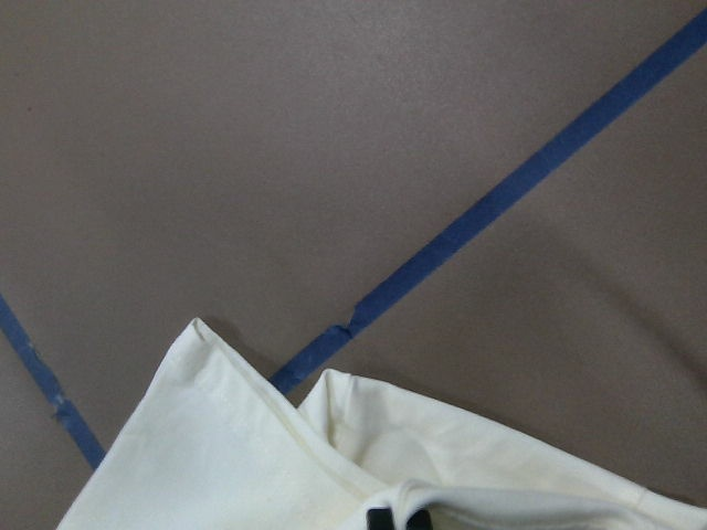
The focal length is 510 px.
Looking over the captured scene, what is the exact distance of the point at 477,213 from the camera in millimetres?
202

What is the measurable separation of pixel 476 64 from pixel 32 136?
21.7 cm

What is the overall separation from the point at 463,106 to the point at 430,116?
0.045 ft

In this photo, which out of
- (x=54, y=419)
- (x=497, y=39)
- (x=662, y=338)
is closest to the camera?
(x=662, y=338)

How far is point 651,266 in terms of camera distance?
186 mm

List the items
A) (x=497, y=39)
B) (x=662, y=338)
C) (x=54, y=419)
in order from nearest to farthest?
(x=662, y=338)
(x=497, y=39)
(x=54, y=419)

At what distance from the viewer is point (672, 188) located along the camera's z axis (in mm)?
187

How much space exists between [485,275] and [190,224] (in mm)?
131

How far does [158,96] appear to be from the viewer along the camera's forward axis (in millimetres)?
240

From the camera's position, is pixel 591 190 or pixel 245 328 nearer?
pixel 591 190

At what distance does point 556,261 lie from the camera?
194mm

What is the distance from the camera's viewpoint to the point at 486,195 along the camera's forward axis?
202 mm

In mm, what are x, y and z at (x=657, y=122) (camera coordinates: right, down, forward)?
(113, -53, 189)

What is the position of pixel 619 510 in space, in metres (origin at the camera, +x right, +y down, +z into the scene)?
(0.088, 0.083, 0.170)

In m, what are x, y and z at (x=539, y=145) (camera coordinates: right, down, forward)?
(0.072, -0.046, 0.199)

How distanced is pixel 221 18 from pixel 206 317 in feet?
0.45

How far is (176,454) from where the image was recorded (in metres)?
0.22

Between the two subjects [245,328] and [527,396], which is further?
[245,328]

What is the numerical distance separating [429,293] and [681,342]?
91mm

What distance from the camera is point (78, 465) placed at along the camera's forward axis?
236mm

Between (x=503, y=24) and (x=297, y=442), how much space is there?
18.7cm

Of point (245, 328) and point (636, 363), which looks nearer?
point (636, 363)

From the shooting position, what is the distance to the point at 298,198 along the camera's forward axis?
0.22 metres
